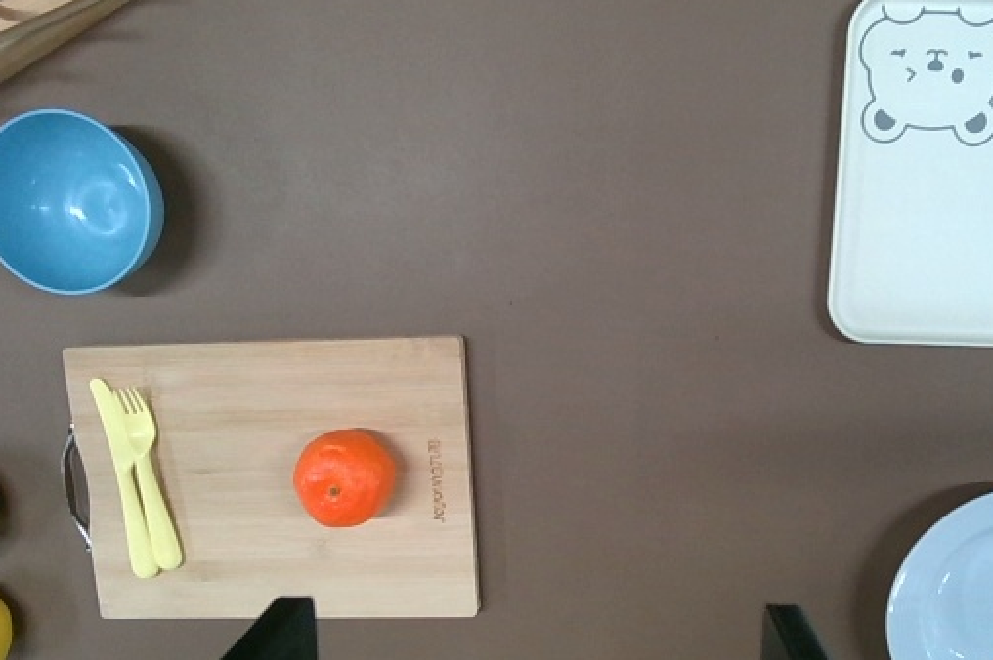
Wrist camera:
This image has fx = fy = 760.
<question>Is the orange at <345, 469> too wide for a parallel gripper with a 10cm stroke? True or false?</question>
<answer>false</answer>
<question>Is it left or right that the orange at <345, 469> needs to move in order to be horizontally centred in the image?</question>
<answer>right</answer>
